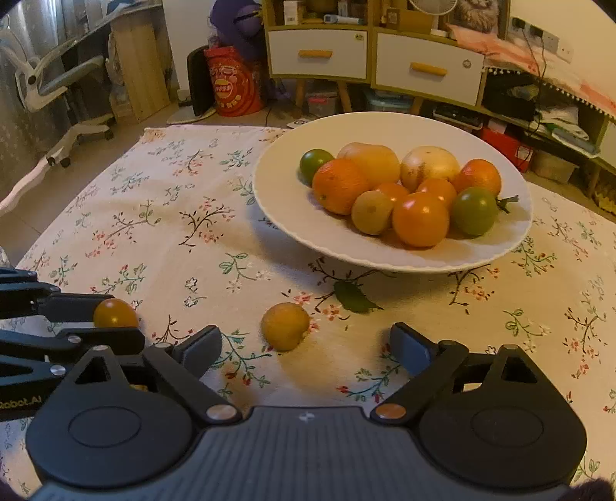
The photo places the spot at pixel (x=381, y=200) at a depth of 6.2 in.
Taking depth into account, the spot at pixel (x=360, y=21) and the spot at pixel (x=135, y=191) are 35.9 in apart.
Measured in 3D, the distance from the spot at pixel (x=271, y=131) to the spot at pixel (x=504, y=84) is 34.0 in.
As for the spot at pixel (x=271, y=131) and the spot at pixel (x=504, y=84), the farther away is the spot at pixel (x=504, y=84).
Of the two, the spot at pixel (x=135, y=191) and the spot at pixel (x=96, y=444), the farther is the spot at pixel (x=135, y=191).
The spot at pixel (x=360, y=21) is at a depth of 26.9 in.
From the spot at pixel (x=381, y=200) to the spot at pixel (x=133, y=271) it is 7.3 in.
The spot at pixel (x=133, y=271) appears at a camera distance of 7.6 in.
